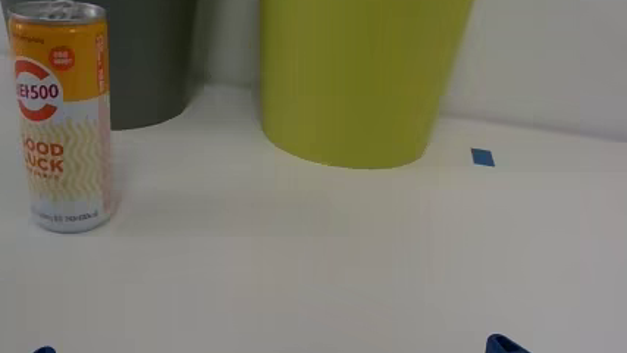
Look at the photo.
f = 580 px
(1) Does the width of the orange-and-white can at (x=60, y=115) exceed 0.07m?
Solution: no
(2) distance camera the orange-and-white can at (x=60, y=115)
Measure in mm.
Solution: 324mm
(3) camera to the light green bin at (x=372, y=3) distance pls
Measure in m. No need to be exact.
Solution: 0.42m
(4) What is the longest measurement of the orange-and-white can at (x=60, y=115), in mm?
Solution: 141mm
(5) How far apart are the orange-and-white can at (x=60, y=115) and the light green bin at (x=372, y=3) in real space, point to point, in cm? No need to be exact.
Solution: 23cm
